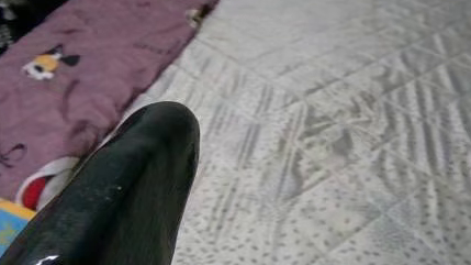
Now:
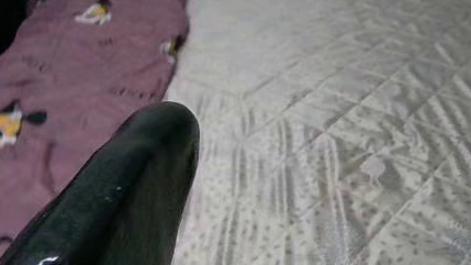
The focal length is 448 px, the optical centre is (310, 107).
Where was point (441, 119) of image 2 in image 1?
[410, 101]
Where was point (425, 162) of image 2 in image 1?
[379, 135]
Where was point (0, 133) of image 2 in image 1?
[41, 69]
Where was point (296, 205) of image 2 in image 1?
[254, 155]
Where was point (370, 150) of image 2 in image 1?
[336, 119]
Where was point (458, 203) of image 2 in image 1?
[392, 173]
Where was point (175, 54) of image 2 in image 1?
[199, 20]
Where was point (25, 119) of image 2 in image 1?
[62, 60]
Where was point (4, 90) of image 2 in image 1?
[54, 36]
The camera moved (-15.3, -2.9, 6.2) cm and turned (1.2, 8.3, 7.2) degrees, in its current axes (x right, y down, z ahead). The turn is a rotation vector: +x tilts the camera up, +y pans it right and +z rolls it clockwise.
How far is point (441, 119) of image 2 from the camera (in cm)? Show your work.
In image 1: (410, 101)
Lens distortion: small
Corrected for the turn = (410, 101) rotated by (-1.2, -8.3, -7.2) degrees = (343, 102)
Disparity in x = 343 - 441 = -98 px
Pixels from centre = 343 - 310 = 33 px
Depth = (focal length * move right - pixels from centre * move ahead) / disparity = (448 * (-15.3) - 33 * 6.2) / (-98) = (-6854.4 - 204.6) / (-98) = -7059 / (-98) = 72.0 cm
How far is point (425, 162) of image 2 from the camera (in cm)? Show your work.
In image 1: (379, 135)
Lens distortion: small
Corrected for the turn = (379, 135) rotated by (-1.2, -8.3, -7.2) degrees = (317, 139)
Disparity in x = 317 - 425 = -108 px
Pixels from centre = 317 - 310 = 7 px
Depth = (focal length * move right - pixels from centre * move ahead) / disparity = (448 * (-15.3) - 7 * 6.2) / (-108) = (-6854.4 - 43.4) / (-108) = -6897.8 / (-108) = 63.9 cm
